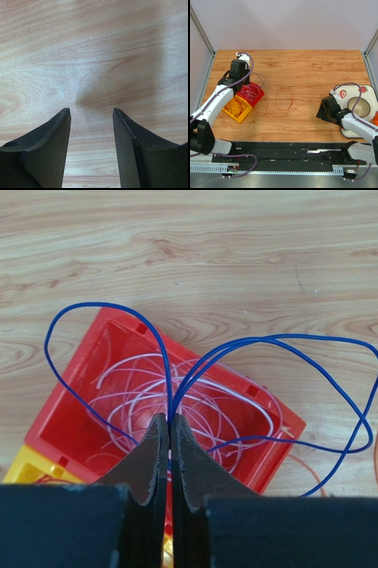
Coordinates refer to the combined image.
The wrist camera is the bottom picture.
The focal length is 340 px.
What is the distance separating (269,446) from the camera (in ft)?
0.883

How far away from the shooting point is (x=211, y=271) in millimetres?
321

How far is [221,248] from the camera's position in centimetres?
32.2

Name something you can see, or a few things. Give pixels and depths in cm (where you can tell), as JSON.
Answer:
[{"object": "red bin", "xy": [68, 406], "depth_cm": 25.8}, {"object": "table", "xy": [304, 253], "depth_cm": 31.7}, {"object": "blue cable", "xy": [297, 338]}]

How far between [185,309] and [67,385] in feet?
0.440

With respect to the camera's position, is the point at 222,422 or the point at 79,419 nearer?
the point at 79,419

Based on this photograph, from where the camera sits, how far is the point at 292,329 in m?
0.315

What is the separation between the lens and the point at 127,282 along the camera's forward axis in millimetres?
326

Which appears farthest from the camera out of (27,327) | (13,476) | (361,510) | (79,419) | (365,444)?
(27,327)

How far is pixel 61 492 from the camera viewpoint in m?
0.032

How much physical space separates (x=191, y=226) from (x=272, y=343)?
0.442 ft

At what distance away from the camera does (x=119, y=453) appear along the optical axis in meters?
0.313

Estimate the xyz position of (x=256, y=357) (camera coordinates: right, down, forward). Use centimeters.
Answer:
(6.1, -1.9, 31.5)

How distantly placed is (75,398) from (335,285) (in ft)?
0.814

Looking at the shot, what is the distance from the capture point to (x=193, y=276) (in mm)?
322

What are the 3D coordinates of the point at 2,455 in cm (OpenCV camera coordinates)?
(-18.5, 7.6, 32.6)

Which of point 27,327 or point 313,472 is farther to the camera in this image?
point 27,327

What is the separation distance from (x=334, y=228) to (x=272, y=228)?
55 millimetres
